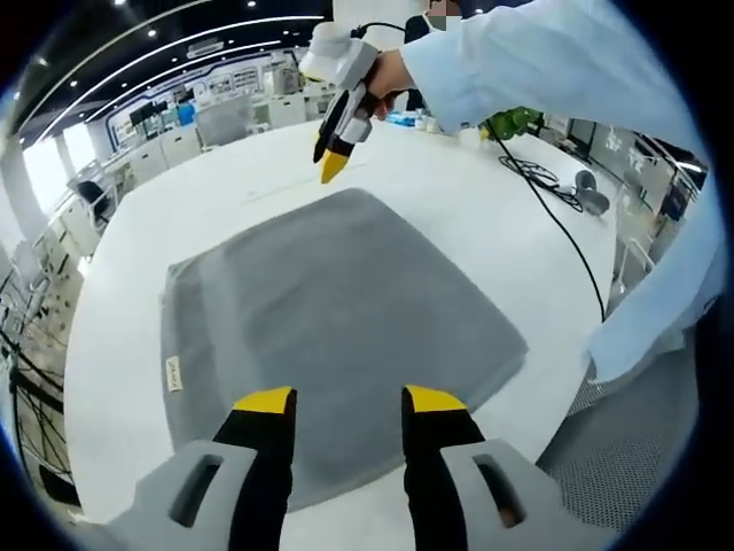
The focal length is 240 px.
Prompt: depth from camera for the surface at (295,171)
[millimetres] Roughly is fine. Digits only.
Response: 505

Prompt: depth from camera for the surface at (182,311)
[millimetres] Roughly is fine. Digits only.
Response: 247

Prompt: depth from camera for the surface at (510,435)
[millimetres] Roughly is fine. Digits only.
Response: 158

Prompt: depth from camera for the surface at (362,470)
[millimetres] Roughly is fine. Digits only.
Response: 150

Prompt: depth from camera for the surface at (358,232)
[millimetres] Roughly is fine. Digits only.
Response: 342

Prompt: depth from camera for the surface at (344,308)
[millimetres] Roughly is fine. Digits only.
Response: 256

Prompt: Say whether the surface at (215,319) is located less than 500 mm from the camera that shot this. Return a boolean.
Response: True

